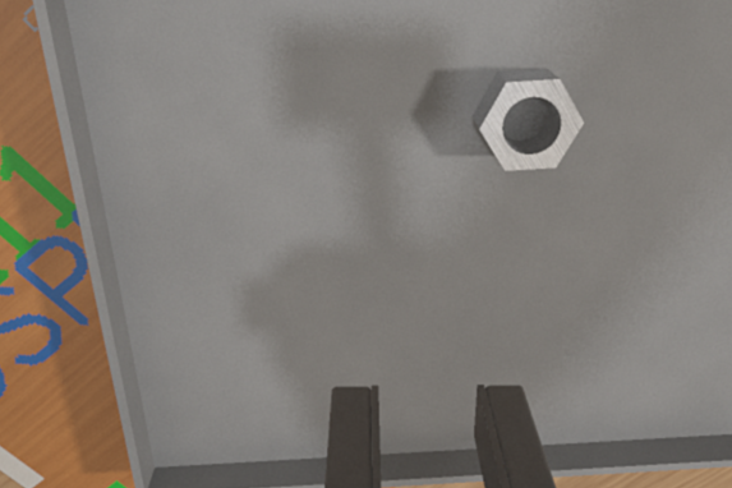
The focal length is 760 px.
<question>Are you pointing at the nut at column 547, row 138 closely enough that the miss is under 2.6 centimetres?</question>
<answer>No.</answer>
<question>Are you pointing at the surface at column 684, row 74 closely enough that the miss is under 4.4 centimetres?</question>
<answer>No.</answer>
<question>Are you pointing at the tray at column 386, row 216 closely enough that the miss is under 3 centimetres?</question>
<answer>Yes.</answer>
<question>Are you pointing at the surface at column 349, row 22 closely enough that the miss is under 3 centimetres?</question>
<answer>No.</answer>
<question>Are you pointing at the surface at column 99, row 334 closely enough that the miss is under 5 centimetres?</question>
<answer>No.</answer>
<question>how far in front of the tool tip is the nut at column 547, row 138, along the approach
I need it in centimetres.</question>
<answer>10.8</answer>
